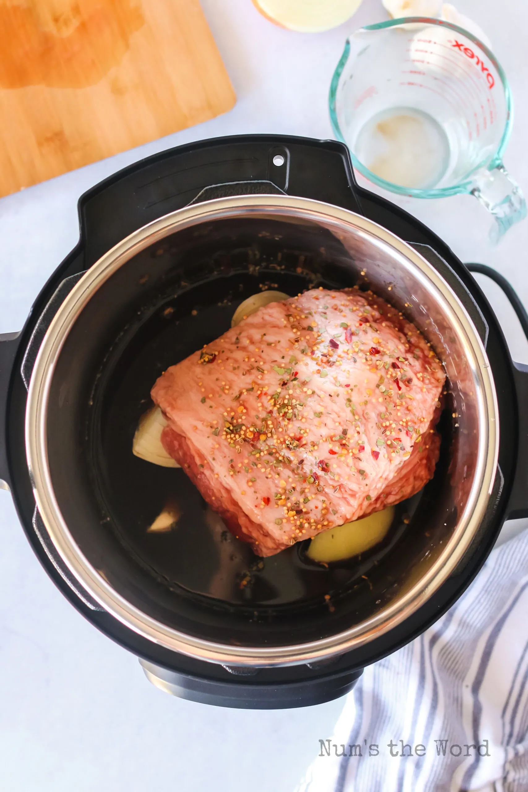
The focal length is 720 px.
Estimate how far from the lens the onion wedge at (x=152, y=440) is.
433 mm
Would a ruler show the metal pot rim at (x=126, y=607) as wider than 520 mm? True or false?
false
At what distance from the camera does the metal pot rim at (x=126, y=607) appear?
363 mm
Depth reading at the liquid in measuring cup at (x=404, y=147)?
455 mm
